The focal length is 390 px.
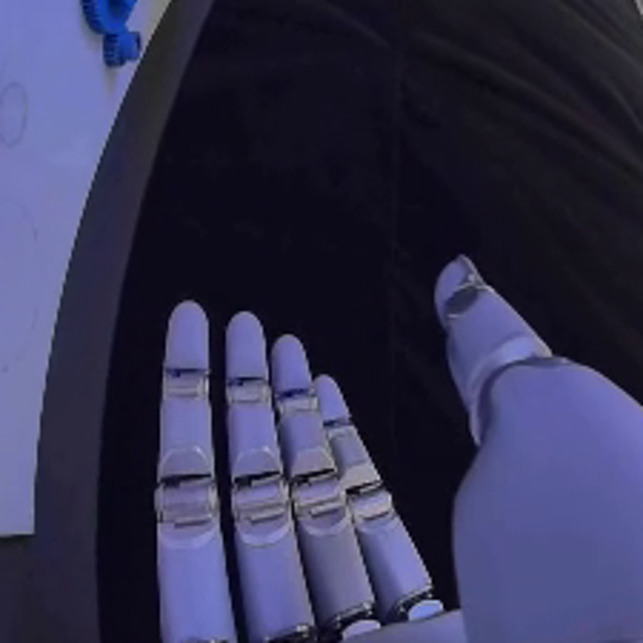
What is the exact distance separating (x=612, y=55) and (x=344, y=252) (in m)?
1.35

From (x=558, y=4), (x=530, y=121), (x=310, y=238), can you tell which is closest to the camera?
(x=310, y=238)

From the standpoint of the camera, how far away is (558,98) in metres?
0.94

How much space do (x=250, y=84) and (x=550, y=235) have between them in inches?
27.68

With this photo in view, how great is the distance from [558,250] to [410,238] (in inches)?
14.64

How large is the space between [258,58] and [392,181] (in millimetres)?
368

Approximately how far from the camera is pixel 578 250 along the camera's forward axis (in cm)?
77.9

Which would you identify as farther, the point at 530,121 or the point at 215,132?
the point at 530,121

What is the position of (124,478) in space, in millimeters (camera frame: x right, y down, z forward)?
(-289, 163, 515)

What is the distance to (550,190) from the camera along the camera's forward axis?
0.82 meters

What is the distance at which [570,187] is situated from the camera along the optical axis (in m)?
0.84

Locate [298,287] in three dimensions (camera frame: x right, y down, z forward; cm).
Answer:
(-3.8, -4.5, 65.6)

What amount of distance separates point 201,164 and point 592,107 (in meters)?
1.12

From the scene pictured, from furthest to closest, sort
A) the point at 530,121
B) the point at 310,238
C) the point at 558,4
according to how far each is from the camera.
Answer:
the point at 558,4 → the point at 530,121 → the point at 310,238

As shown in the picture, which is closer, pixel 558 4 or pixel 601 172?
pixel 601 172

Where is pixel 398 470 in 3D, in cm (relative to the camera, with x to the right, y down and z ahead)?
(11.8, 18.9, 59.0)

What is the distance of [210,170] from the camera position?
0.70m

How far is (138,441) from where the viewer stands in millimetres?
536

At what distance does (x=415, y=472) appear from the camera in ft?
1.94

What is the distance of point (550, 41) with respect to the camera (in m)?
1.03

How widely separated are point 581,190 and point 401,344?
646mm

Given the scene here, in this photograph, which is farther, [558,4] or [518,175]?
[558,4]

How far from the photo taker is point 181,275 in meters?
0.63
